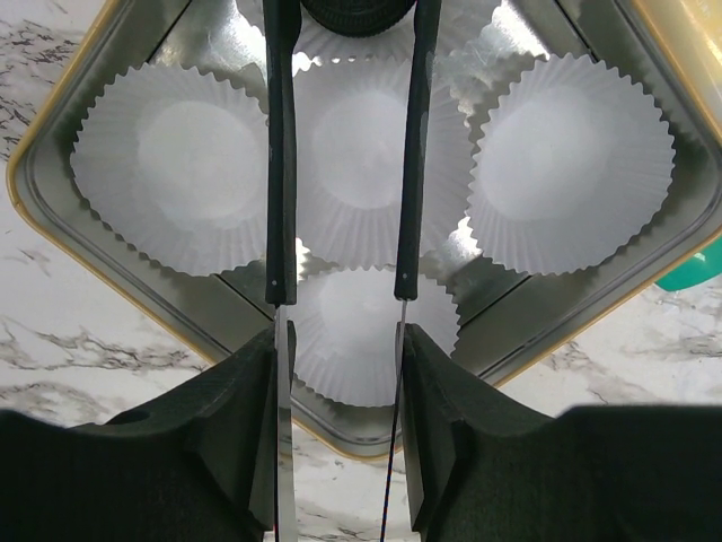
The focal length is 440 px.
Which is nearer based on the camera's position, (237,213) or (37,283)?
(237,213)

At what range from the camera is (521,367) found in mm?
170

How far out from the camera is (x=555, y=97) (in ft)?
0.58

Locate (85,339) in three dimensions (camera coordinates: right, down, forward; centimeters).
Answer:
(-15.6, 3.5, 24.4)

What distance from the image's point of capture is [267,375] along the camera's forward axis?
0.335 feet

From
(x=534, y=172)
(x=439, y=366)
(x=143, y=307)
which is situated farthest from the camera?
(x=534, y=172)

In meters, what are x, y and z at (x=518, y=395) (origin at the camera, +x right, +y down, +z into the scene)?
(0.087, 0.067, 0.249)

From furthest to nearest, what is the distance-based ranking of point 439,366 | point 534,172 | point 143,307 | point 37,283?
point 37,283, point 534,172, point 143,307, point 439,366

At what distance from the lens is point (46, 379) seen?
0.847 ft

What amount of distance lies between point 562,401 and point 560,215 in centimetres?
11.4

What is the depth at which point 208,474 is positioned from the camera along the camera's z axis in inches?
2.50

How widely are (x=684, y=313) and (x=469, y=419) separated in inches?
8.25

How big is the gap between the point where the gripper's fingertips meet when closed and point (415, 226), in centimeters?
4.7

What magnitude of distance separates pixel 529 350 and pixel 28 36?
0.777 feet

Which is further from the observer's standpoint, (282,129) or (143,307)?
(143,307)

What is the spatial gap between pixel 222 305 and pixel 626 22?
187 millimetres

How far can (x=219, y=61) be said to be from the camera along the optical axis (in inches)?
7.02

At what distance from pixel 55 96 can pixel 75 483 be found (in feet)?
0.47

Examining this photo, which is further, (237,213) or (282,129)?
(237,213)

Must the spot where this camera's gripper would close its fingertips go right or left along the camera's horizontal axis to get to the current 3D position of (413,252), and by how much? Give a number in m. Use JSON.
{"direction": "right", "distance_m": 0.020}

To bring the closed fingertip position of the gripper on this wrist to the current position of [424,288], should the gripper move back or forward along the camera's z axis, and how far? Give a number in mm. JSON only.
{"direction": "forward", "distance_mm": 42}

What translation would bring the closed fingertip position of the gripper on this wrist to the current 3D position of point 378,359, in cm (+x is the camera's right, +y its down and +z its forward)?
(1.4, 2.6, 8.8)

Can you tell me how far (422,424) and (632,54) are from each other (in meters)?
0.14

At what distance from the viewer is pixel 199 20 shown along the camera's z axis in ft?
0.56

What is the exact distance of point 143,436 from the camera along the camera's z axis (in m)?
0.05

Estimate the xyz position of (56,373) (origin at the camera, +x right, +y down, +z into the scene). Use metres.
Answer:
(-0.180, 0.056, 0.256)

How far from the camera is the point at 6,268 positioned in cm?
22.5
